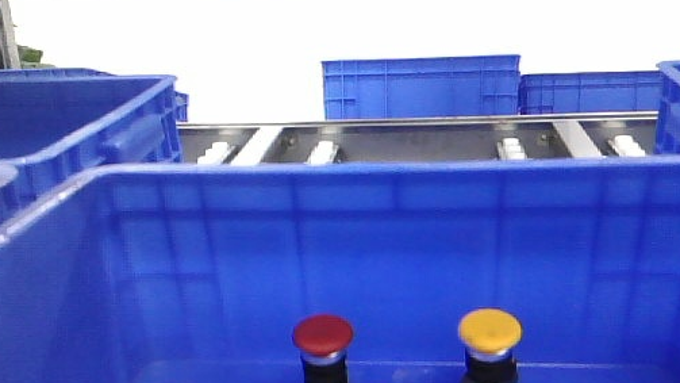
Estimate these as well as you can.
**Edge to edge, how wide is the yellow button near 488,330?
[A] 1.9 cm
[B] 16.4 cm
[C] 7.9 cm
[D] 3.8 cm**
D

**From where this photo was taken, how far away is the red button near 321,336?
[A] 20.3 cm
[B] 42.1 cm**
B

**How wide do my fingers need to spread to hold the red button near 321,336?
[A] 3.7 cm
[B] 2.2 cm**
A

